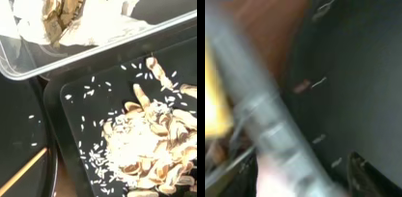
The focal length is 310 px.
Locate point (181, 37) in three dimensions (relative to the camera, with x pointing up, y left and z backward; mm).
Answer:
(65, -86, -352)

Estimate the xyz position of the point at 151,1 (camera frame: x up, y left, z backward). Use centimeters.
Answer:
(10.5, -5.5, -35.3)

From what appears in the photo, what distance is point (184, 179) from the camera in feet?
1.164

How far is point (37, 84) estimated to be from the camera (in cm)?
36.1

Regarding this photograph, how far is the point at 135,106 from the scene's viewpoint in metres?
0.358

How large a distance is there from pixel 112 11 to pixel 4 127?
0.610ft

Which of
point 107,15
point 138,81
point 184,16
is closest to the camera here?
point 184,16

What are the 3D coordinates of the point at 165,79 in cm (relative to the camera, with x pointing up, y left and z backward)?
(2.0, -7.0, -35.5)

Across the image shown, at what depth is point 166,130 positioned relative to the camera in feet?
1.158

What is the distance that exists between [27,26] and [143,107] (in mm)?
157

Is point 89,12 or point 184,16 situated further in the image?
point 89,12

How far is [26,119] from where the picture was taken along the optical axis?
37.2cm

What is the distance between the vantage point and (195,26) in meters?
0.349

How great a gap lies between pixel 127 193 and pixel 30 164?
117mm

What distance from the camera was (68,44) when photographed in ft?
1.140

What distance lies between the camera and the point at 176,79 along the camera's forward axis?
1.165 ft

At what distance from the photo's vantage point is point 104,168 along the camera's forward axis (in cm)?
36.5

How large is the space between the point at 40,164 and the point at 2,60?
6.24 inches

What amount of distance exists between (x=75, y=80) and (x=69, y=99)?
0.022m

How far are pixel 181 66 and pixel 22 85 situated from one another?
17.9cm

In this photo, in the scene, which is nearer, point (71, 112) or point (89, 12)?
point (89, 12)

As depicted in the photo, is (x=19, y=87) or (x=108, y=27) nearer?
(x=108, y=27)

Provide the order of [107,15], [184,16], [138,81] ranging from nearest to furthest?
[184,16]
[107,15]
[138,81]
